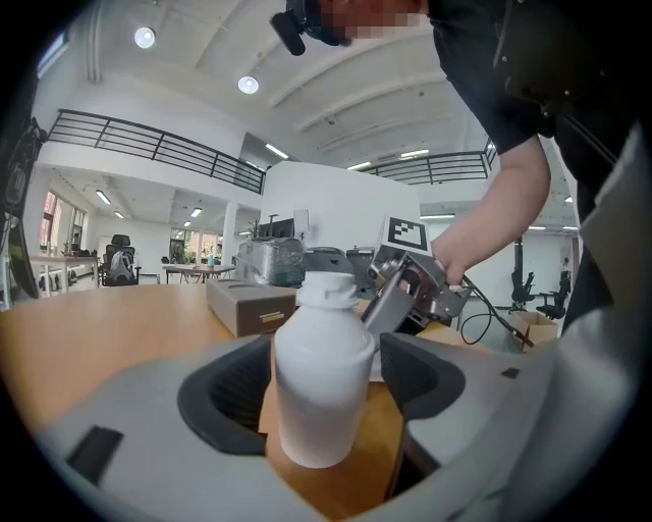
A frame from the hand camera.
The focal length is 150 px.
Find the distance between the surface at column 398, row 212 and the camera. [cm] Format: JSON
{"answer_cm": 280.9}

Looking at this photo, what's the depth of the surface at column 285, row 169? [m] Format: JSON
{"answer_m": 4.713}

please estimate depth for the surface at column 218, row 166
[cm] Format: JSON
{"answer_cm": 395.3}

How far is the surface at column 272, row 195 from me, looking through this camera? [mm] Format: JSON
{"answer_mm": 5054}

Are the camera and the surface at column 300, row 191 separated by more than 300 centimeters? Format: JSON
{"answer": true}

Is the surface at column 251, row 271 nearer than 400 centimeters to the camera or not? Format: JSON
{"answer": true}

